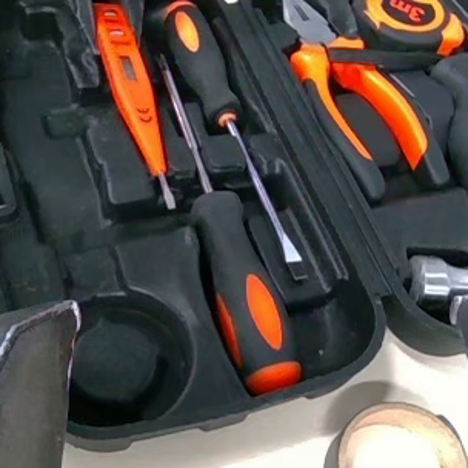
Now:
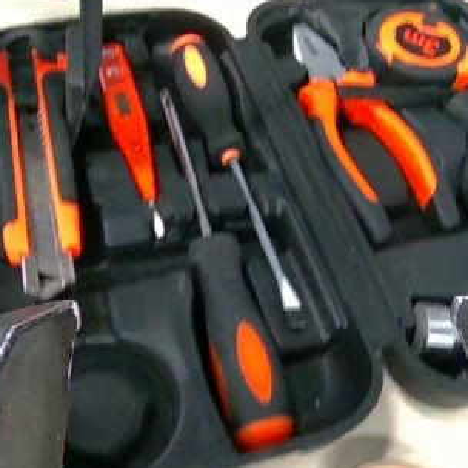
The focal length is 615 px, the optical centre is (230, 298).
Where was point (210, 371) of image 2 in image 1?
[218, 322]
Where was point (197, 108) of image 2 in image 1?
[192, 72]
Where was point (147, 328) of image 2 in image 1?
[156, 281]
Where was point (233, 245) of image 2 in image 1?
[235, 203]
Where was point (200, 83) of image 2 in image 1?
[194, 48]
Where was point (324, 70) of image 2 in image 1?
[314, 35]
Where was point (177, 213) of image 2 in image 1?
[179, 172]
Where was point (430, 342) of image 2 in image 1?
[426, 292]
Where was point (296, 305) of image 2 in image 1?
[297, 259]
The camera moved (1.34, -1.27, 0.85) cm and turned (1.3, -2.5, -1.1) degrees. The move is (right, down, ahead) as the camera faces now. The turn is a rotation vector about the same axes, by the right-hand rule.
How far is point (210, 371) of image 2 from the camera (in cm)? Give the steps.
Match in image 1: (218, 322)
Lens distortion: small
Without the rotation = (218, 322) rotated by (-1.3, 2.5, 1.1) degrees = (244, 336)
Disparity in y = 336 - 371 = -35 px
Pixels from centre = 336 - 298 = 38 px
Depth = (focal length * move down - pixels from centre * move ahead) / disparity = (615 * (-1.27) - 38 * 0.85) / (-35) = (-781.05 - 32.3) / (-35) = -813.35 / (-35) = 23.2 cm
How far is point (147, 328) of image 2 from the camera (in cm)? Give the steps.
Match in image 1: (156, 281)
Lens distortion: small
Without the rotation = (156, 281) rotated by (-1.3, 2.5, 1.1) degrees = (183, 294)
Disparity in x = 183 - 147 = 36 px
Pixels from centre = 183 - 230 = -47 px
Depth = (focal length * move right - pixels from centre * move ahead) / disparity = (615 * 1.34 - (-47) * 0.85) / 36 = (824.1 - (-39.95)) / 36 = 864.05 / 36 = 24.0 cm
